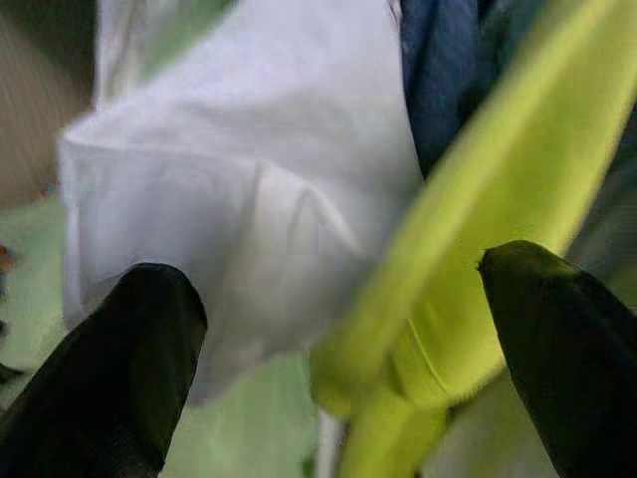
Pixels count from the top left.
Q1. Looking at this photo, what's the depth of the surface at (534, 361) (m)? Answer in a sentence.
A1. The camera is 0.081 m from the surface at (534, 361).

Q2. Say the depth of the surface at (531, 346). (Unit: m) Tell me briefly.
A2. 0.081 m.

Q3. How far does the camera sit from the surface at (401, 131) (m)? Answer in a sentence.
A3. It's roughly 0.134 m from the lens.

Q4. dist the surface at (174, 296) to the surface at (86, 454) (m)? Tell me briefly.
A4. roughly 0.030 m

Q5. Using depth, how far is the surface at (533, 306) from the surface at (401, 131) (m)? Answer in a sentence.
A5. It's about 0.074 m.

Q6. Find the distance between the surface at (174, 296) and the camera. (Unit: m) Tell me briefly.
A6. About 0.079 m.

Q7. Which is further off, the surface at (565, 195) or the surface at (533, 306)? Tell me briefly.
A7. The surface at (565, 195), by depth.

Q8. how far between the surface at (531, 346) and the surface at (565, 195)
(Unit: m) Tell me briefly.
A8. Looks like 0.048 m.

